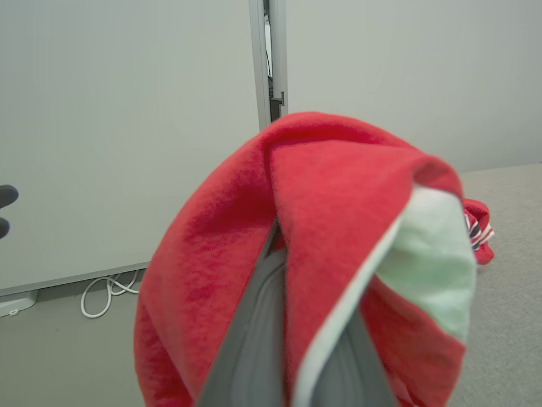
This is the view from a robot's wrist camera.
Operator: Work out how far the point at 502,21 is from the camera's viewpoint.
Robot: approximately 67.0 cm
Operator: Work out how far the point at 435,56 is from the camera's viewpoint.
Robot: approximately 68.7 cm
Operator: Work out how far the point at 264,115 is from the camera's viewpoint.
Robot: approximately 69.2 cm
